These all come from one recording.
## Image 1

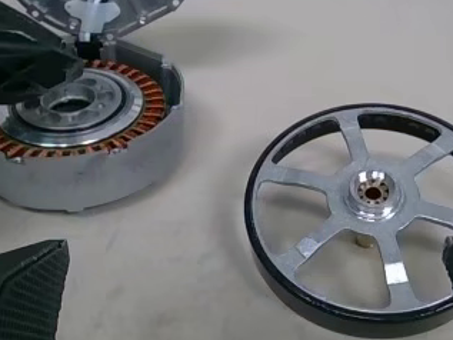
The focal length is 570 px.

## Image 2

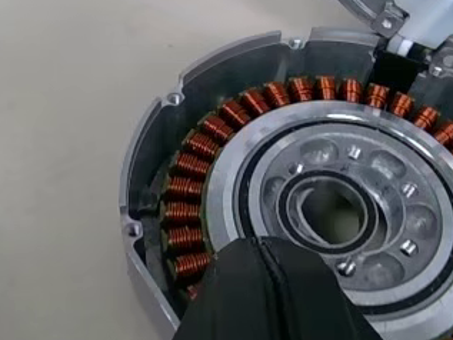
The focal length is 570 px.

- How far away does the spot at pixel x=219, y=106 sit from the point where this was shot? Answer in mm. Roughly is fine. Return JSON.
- {"answer_mm": 134}
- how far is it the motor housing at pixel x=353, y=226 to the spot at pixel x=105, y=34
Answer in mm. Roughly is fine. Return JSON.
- {"answer_mm": 98}
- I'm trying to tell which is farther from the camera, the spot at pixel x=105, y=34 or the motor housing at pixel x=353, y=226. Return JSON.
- {"answer": "spot at pixel x=105, y=34"}
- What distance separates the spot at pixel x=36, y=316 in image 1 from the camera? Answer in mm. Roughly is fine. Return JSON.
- {"answer_mm": 84}
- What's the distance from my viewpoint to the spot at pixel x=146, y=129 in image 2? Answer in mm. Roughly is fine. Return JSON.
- {"answer_mm": 120}
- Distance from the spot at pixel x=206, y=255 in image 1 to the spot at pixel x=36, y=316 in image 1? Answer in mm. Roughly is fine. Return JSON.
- {"answer_mm": 118}
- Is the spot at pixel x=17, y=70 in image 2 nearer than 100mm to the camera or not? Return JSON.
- {"answer": false}
